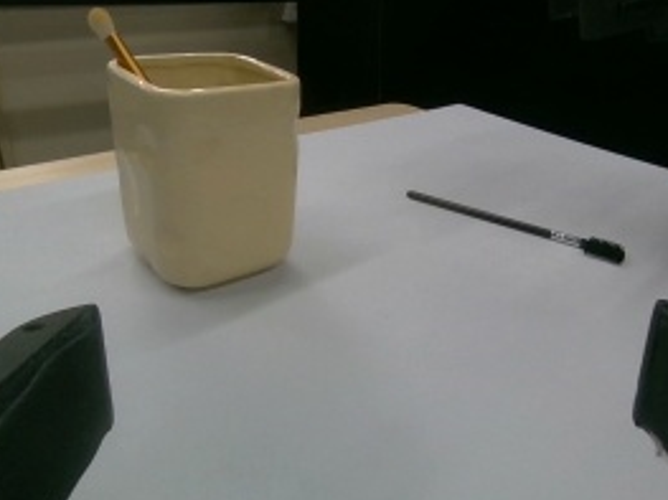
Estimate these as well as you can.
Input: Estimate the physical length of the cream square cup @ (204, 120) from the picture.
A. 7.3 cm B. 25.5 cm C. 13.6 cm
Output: C
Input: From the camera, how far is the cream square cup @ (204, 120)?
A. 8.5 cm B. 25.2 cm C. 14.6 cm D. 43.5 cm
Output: B
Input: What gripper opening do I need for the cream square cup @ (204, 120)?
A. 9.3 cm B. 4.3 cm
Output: A
